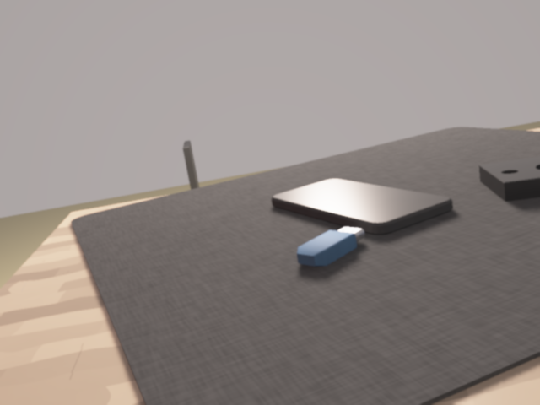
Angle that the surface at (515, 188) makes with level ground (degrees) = 90
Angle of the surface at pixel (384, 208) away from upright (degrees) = 90
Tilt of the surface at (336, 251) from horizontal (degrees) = 90
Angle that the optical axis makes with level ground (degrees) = 14
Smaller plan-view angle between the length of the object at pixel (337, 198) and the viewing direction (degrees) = 28
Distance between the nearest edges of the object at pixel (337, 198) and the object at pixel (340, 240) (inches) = 0.4
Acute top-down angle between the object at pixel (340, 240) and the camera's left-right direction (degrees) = 48
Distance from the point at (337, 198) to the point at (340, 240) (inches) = 4.1
